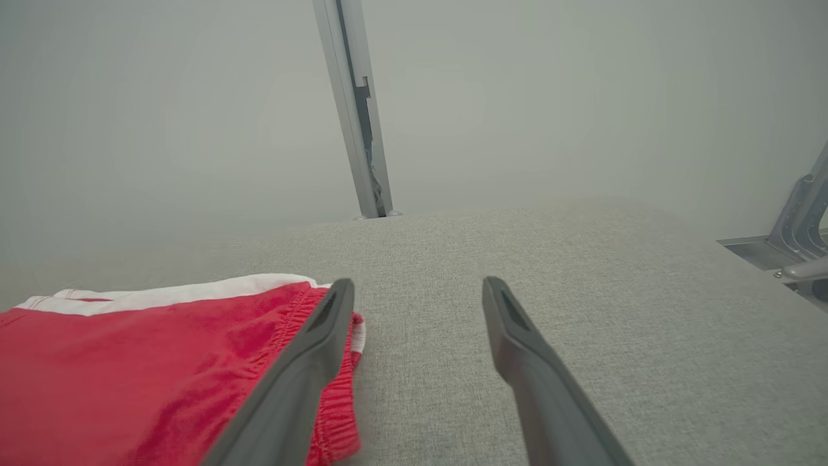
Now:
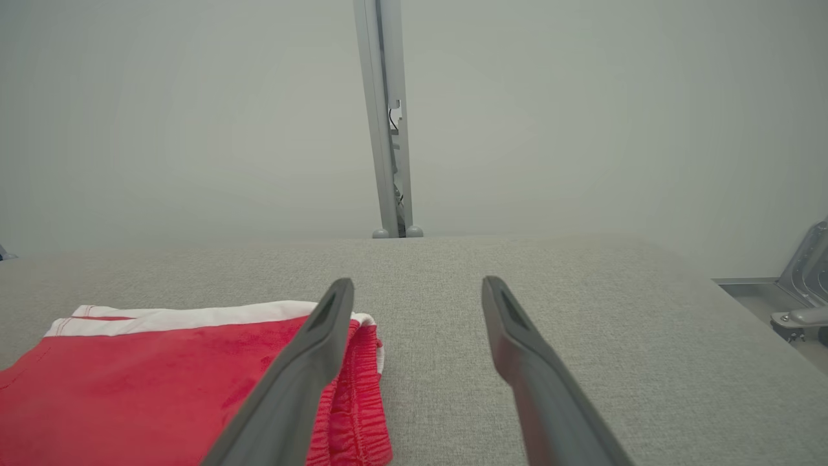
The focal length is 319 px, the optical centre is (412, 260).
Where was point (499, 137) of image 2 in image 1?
[474, 110]
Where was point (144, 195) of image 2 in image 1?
[109, 200]
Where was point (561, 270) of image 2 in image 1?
[543, 232]
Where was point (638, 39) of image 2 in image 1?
out of view
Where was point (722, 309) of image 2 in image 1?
[716, 258]
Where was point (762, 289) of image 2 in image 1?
[753, 249]
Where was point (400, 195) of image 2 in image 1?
[377, 182]
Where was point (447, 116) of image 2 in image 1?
[418, 91]
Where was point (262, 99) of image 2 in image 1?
[222, 87]
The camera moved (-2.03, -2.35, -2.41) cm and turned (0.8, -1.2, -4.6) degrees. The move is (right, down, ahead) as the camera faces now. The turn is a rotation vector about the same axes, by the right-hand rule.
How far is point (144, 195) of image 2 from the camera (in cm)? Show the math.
Same point in image 1: (109, 200)
Lens distortion: too large to triangulate
Depth ≈ 69.3 cm
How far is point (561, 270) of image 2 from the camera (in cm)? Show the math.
Same point in image 1: (543, 232)
Lens distortion: small
Without the rotation = (543, 232) rotated by (-0.8, 1.2, 4.6) degrees = (552, 247)
Shift in y = 247 − 270 = -23 px
Pixels from centre = 247 − 260 = -13 px
Depth = (focal length × move down − pixels from centre × move ahead) ÷ shift = (319 × (-2.35) − (-13) × (-2.41)) ÷ (-23) = (-749.65 − 31.33) ÷ (-23) = -780.98 ÷ (-23) = 34.0 cm
